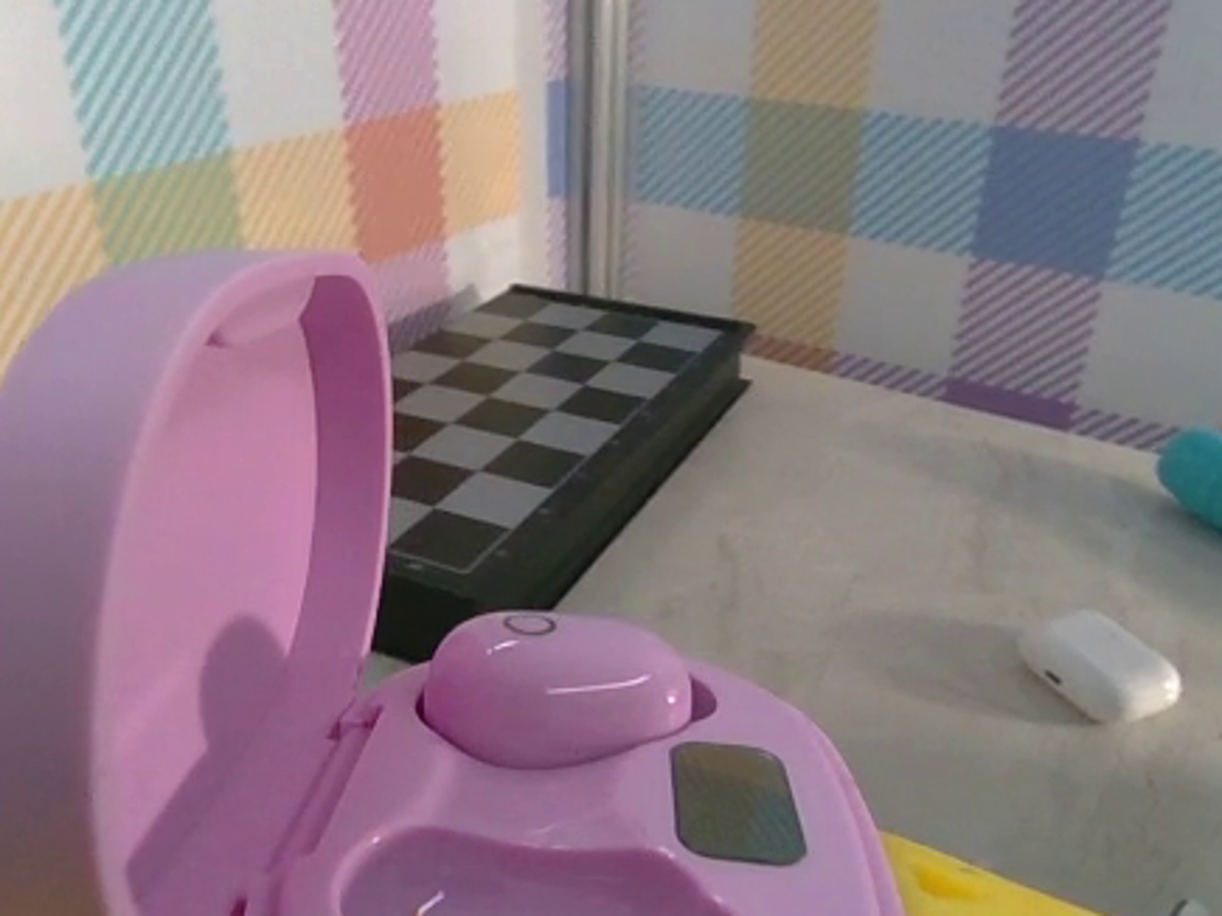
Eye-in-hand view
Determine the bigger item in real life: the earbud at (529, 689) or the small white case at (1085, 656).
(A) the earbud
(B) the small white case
(B) the small white case
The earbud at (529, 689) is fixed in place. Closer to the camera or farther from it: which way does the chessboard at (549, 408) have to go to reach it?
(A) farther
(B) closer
(B) closer
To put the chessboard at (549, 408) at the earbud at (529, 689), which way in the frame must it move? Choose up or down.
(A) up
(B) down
(B) down
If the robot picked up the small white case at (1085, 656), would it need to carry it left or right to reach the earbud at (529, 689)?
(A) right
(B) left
(B) left
